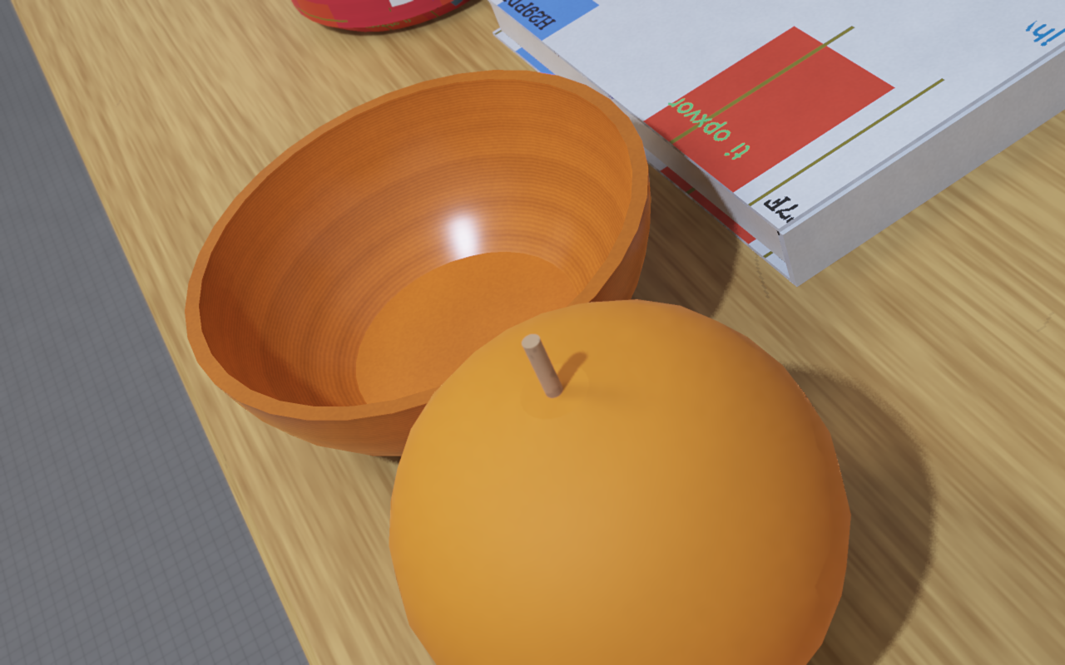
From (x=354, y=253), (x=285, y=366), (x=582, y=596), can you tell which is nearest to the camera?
(x=582, y=596)

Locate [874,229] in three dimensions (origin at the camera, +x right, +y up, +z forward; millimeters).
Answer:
(67, 20, 280)

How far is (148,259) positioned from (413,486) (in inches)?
7.05

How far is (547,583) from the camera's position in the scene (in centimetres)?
18.2

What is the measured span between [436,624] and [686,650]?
35mm

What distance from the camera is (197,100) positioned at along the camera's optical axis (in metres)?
0.401

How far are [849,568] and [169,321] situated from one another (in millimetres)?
176

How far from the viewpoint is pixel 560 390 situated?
0.191 m

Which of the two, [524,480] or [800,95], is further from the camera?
[800,95]

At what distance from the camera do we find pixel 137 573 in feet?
5.158

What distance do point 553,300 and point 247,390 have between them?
69 millimetres

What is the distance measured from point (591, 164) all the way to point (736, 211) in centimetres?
3.1

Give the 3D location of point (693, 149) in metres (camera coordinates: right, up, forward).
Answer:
(0.033, 0.038, 0.293)

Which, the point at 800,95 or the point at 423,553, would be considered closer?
the point at 423,553

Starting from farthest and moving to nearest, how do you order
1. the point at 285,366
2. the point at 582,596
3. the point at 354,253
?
the point at 354,253 → the point at 285,366 → the point at 582,596

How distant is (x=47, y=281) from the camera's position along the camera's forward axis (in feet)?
6.622

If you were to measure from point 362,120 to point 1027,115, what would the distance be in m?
0.137

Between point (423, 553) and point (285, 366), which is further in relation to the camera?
point (285, 366)

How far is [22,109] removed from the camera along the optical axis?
239.1cm

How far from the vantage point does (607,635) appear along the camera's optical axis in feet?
0.596

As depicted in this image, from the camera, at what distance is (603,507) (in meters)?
0.182

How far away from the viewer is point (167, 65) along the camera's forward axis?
42.0 cm

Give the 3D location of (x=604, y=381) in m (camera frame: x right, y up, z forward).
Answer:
(0.010, -0.007, 0.191)
